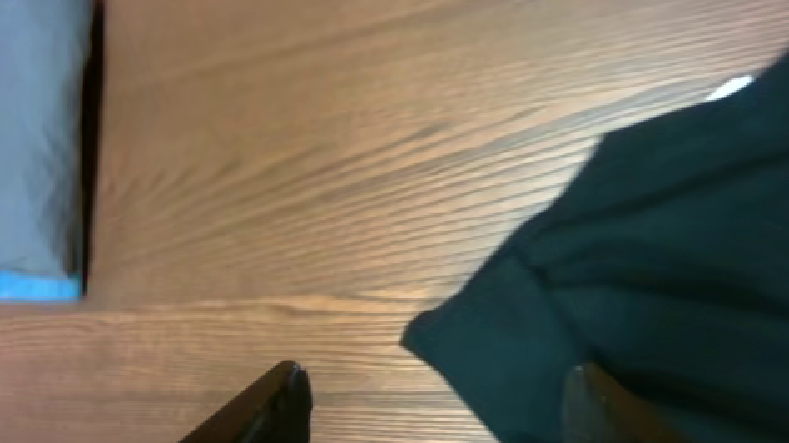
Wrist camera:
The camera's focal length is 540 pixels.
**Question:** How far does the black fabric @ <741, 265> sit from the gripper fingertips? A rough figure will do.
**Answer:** That's about 12 in.

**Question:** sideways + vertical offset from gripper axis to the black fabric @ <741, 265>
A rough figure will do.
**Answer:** Move 7 in right and 4 in down.

